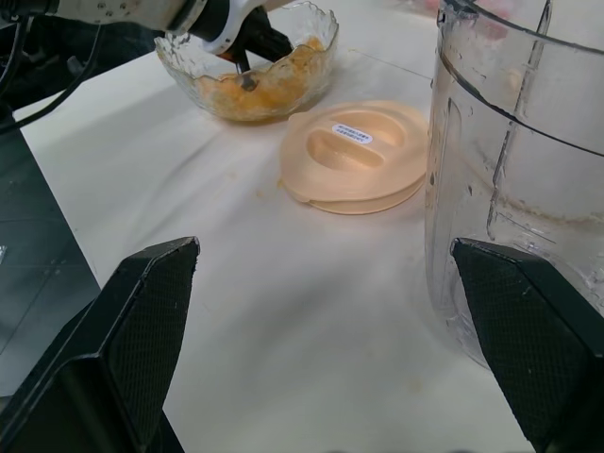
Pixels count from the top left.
[request] camera to the spot at (498, 344) distance pls
Answer in a sentence.
[reply] The camera is separated from the spot at (498, 344) by 7.8 centimetres.
[request] Need depth of the spot at (268, 48) from the camera. Answer in a sentence.
[reply] The depth at the spot at (268, 48) is 37.9 centimetres.
[request] Estimate depth: the spot at (425, 427). Answer in a sentence.
[reply] The distance from the camera to the spot at (425, 427) is 18.7 centimetres.
[request] Quick one: the spot at (377, 192) or the spot at (141, 136), which is farther out from the camera? Answer in a sentence.
[reply] Between the spot at (141, 136) and the spot at (377, 192), the greater distance from the camera belongs to the spot at (141, 136).
[request] So how far away from us is the spot at (60, 183) in this picture? Answer in a sentence.
[reply] Seen from the camera, the spot at (60, 183) lies at a depth of 37.8 centimetres.
[request] Tell me how far it is between the spot at (268, 48) and the spot at (60, 183). Answer in a sentence.
[reply] Measured in 3D, the distance from the spot at (268, 48) to the spot at (60, 183) is 25.3 centimetres.
